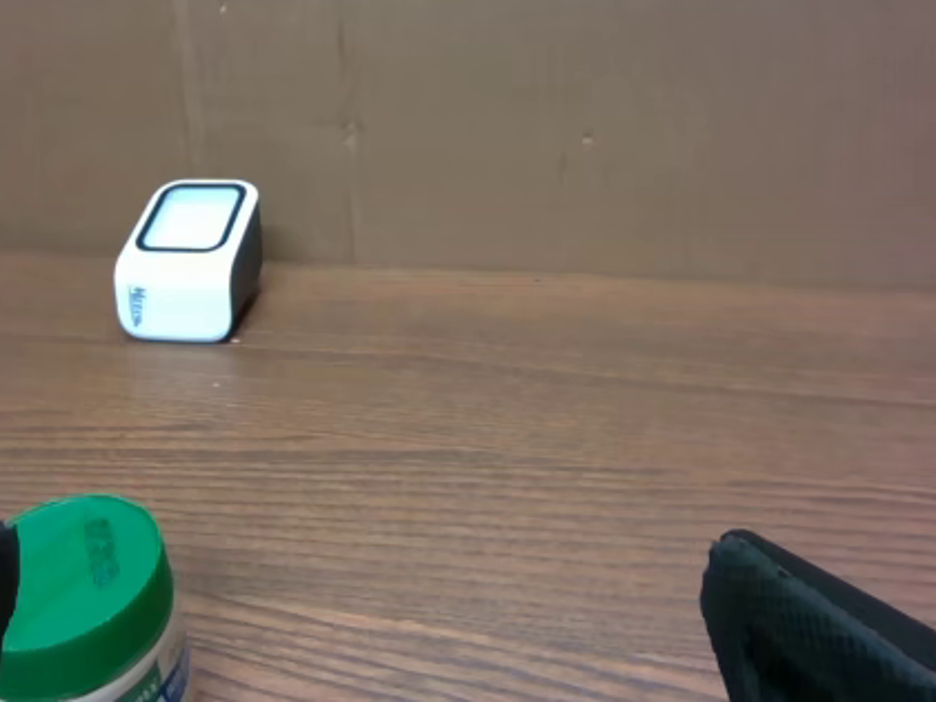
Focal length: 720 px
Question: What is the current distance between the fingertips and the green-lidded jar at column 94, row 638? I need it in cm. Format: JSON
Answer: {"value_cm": 15.6}

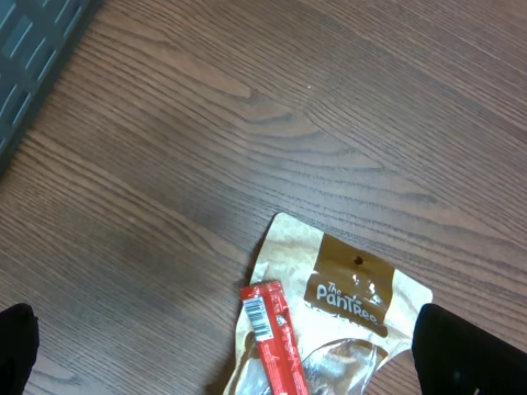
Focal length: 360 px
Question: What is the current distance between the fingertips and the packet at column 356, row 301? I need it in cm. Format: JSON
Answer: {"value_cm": 22.7}

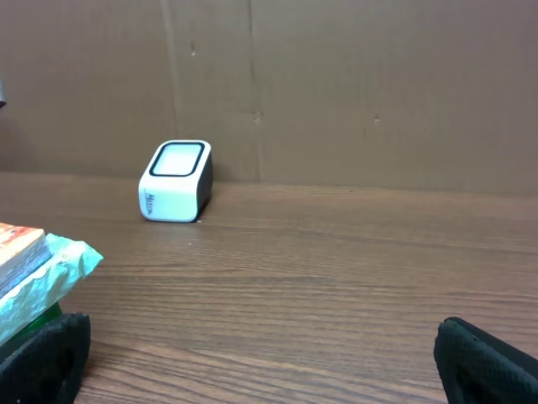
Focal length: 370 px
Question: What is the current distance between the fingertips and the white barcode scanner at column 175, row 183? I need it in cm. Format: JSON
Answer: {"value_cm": 43.8}

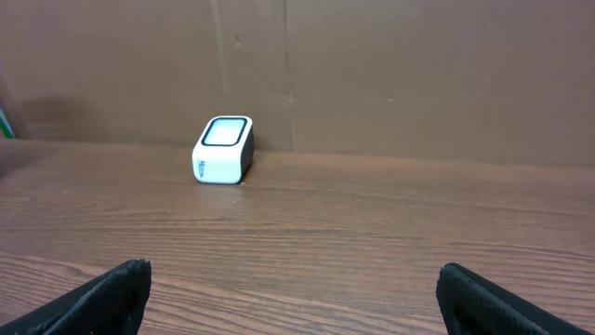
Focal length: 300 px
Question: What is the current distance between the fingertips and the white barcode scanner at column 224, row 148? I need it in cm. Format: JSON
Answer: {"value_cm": 44.2}

